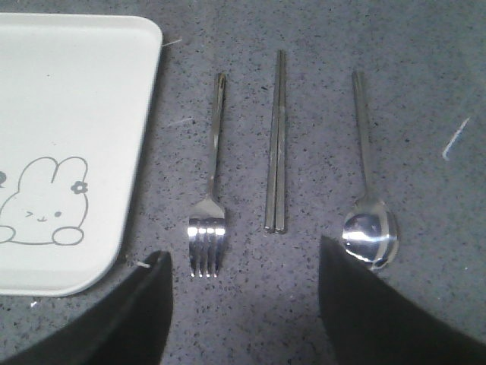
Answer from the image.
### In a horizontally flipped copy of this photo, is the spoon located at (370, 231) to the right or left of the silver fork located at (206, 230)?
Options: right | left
left

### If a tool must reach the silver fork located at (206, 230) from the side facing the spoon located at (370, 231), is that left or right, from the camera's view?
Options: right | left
right

